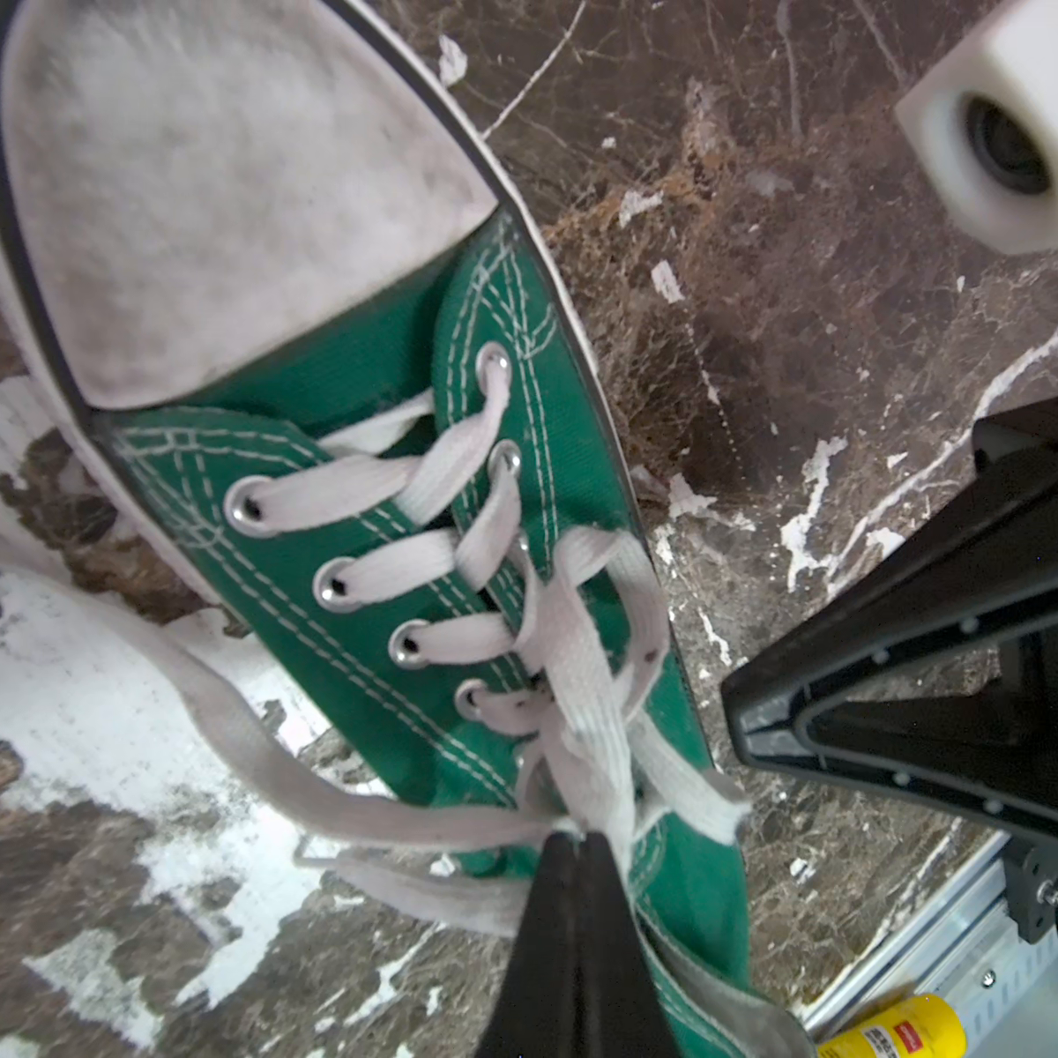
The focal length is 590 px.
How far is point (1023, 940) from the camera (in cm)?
33.1
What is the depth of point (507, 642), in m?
0.111
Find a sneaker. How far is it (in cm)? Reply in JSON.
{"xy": [273, 277], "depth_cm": 8.7}
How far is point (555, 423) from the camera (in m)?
0.122
